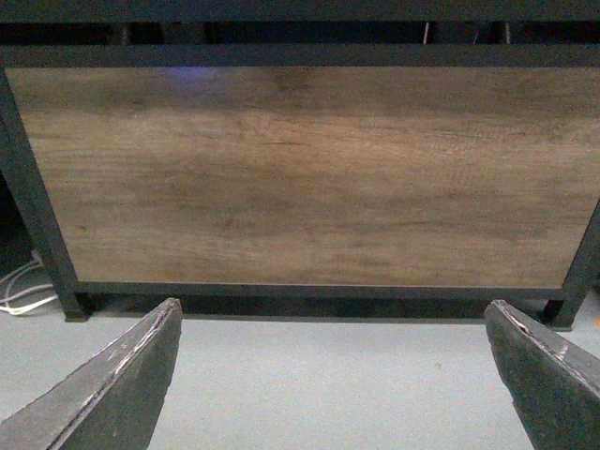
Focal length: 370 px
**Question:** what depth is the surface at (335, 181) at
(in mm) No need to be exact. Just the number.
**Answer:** 597

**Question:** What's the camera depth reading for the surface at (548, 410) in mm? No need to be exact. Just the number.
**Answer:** 77

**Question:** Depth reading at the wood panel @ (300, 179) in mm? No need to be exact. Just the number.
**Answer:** 597

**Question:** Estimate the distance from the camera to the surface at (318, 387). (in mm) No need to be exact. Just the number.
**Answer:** 675

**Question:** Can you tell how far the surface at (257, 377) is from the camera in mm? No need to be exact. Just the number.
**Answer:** 688

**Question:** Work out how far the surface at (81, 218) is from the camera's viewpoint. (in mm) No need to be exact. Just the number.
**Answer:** 648

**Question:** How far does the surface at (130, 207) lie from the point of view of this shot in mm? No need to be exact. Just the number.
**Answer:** 632

